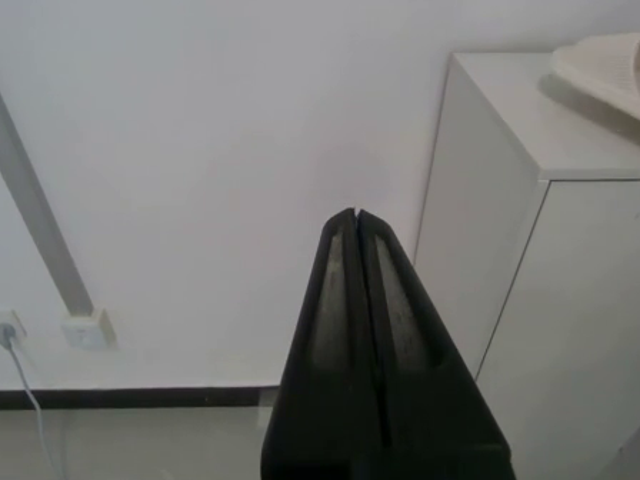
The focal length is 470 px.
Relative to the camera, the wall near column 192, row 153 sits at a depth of 61.3 centimeters.
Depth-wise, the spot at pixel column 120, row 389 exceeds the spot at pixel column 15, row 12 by 44.3 centimeters.
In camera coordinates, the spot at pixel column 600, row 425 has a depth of 57.6 centimeters.
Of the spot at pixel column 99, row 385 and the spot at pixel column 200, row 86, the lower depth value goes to the spot at pixel column 200, row 86.
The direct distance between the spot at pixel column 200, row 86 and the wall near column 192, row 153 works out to 9.3 centimeters.
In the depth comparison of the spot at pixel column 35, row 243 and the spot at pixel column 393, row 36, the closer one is the spot at pixel column 393, row 36.
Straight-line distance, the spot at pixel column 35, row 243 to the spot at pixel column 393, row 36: 56.3 centimeters.
